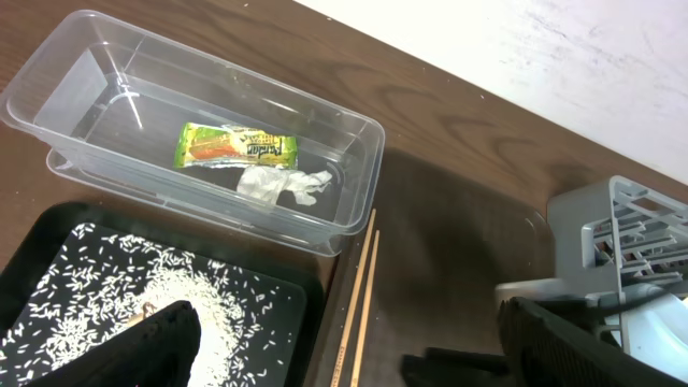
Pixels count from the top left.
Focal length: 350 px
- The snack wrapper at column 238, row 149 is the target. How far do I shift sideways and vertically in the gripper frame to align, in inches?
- left 5.0 inches, then down 2.4 inches
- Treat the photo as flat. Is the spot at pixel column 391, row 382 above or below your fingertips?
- below
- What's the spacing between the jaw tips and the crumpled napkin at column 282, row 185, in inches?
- 12.5 inches
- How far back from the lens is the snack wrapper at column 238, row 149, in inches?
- 16.2 inches
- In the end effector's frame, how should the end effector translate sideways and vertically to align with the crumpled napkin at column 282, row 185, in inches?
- left 2.9 inches, then down 3.8 inches
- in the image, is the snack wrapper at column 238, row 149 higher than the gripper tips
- yes
